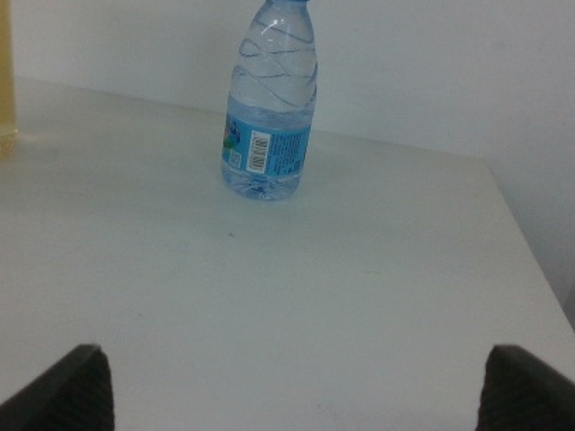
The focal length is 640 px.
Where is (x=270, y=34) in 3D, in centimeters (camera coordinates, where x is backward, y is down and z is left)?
(-44.1, -12.5, 1.2)

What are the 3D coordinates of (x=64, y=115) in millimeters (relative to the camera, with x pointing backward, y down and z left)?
(-569, -90, 200)

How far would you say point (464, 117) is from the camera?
63.9 centimetres

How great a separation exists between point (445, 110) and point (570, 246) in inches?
8.57

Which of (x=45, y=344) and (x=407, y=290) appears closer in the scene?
(x=45, y=344)

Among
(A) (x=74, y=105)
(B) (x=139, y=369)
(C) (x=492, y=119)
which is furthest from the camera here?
(C) (x=492, y=119)

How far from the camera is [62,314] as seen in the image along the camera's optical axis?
1.140 feet

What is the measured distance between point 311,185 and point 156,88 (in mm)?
201

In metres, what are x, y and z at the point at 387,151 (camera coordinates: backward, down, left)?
(-0.635, -0.063, -0.099)

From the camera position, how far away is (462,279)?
1.493 ft

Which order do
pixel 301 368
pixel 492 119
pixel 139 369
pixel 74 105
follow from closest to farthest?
pixel 139 369 < pixel 301 368 < pixel 74 105 < pixel 492 119

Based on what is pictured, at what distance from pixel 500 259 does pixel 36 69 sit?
46.2cm

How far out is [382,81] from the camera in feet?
2.040

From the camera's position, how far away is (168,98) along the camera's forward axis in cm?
63.4

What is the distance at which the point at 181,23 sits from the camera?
1.955ft

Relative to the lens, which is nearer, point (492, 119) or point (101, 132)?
point (101, 132)

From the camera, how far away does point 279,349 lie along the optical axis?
1.161 ft

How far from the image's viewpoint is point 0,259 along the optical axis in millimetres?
380

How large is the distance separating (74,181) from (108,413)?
38.9cm

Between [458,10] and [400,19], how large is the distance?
0.052 meters

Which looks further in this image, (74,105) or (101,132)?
(74,105)

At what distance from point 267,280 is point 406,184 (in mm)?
218

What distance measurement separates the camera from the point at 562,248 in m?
0.711
